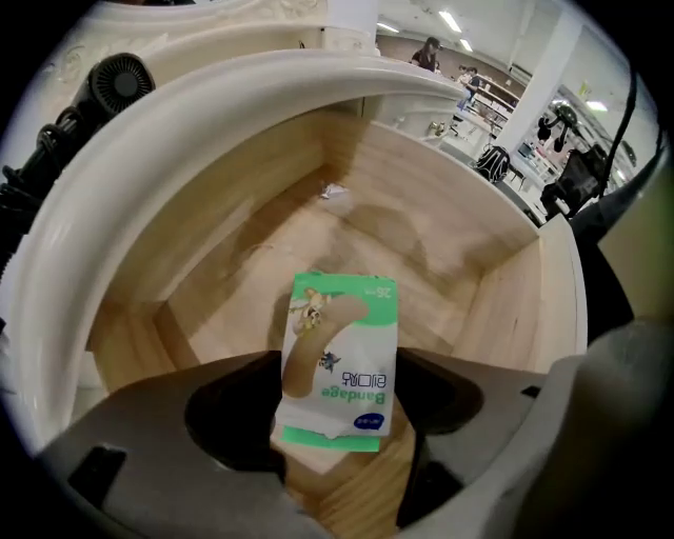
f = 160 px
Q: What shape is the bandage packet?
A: The bandage packet is rectangular.
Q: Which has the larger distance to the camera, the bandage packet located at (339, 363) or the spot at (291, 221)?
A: spot at (291, 221)
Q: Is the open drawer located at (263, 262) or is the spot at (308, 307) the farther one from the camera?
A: open drawer located at (263, 262)
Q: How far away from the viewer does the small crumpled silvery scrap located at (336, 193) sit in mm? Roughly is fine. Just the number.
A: 173
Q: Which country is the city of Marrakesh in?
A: Marrakesh is in Morocco.
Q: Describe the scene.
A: A gripper is at a wooden drawer with a curved white front, with a green and white bandage packet between its jaws. A small crumpled scrap lies further back in the drawer, and a black hair dryer is off to the left. Behind is a bright room with desks, shelves and people.
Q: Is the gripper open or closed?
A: The gripper looks partly open, with its jaws on either side of the packet.
